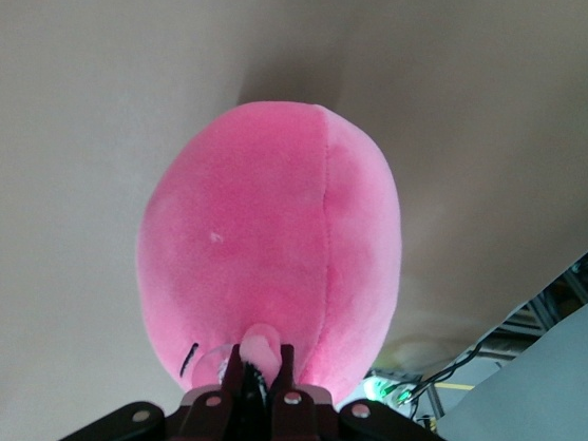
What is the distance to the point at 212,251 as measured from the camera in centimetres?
20.9

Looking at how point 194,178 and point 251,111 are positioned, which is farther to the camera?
point 251,111

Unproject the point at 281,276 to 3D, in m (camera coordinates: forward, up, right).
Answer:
(0.199, -0.027, -0.006)

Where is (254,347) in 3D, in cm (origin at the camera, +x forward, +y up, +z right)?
(13.5, -4.2, -1.3)

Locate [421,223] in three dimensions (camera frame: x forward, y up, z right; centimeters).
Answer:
(68.2, -0.4, 21.2)

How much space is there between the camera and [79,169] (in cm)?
55.7

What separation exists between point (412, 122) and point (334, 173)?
1.187 feet

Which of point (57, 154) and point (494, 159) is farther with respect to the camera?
point (494, 159)

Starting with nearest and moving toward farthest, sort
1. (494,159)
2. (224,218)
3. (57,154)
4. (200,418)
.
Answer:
(200,418) → (224,218) → (57,154) → (494,159)

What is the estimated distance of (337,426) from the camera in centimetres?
11.1

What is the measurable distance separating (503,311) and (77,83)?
0.898 meters

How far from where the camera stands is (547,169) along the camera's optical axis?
2.057 feet

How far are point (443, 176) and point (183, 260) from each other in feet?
1.657

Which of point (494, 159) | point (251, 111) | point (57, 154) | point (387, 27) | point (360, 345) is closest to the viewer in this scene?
point (360, 345)

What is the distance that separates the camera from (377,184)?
0.245 metres

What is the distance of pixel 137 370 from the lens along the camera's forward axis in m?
0.932

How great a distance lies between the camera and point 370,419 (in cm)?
10.6

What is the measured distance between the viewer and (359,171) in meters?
0.242

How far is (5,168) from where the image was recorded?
1.791 ft

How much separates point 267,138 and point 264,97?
11.00 inches

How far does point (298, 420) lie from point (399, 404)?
103.8 centimetres

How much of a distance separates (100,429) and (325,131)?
197 millimetres

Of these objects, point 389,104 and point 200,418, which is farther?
point 389,104
